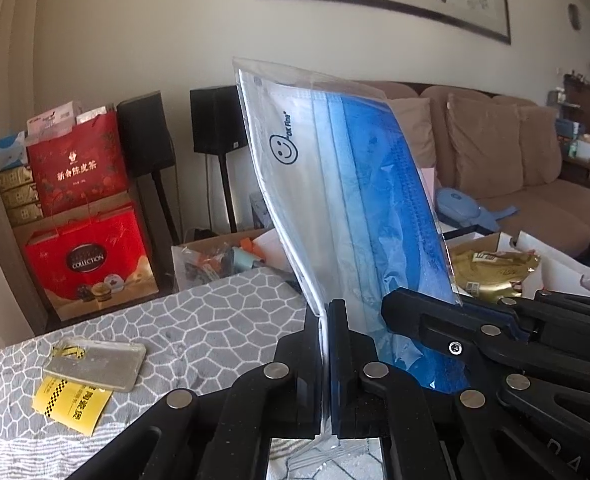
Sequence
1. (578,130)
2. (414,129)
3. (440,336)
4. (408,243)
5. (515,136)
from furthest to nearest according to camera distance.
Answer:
(578,130)
(515,136)
(414,129)
(408,243)
(440,336)

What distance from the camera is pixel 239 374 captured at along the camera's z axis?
1.067ft

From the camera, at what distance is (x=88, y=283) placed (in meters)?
0.678

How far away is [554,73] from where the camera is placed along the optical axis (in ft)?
5.505

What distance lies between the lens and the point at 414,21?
3.883 feet

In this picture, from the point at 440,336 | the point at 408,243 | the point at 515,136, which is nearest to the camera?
the point at 440,336

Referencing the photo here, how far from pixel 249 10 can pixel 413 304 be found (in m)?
1.272

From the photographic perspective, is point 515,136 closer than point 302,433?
No

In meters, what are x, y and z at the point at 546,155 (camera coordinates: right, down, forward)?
(1.500, -0.502, 1.362)

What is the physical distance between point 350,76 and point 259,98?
1.268 meters

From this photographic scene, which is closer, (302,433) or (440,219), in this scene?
(302,433)

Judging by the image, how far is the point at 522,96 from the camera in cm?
162.2

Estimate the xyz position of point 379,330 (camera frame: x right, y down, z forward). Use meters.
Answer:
(0.037, 0.040, 0.130)

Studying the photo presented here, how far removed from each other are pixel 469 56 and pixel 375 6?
69.0 centimetres

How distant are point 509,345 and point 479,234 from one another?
51.7cm

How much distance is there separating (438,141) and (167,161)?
3.515 feet

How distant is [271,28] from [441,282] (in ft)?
4.122

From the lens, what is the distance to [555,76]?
1.698 metres

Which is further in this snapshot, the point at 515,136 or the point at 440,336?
the point at 515,136

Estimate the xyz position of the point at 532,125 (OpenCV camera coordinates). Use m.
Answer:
(1.338, -0.653, 1.296)

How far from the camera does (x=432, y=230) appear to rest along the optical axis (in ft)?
0.431

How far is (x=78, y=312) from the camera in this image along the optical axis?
0.681 meters

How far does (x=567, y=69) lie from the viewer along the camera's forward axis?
1728 millimetres
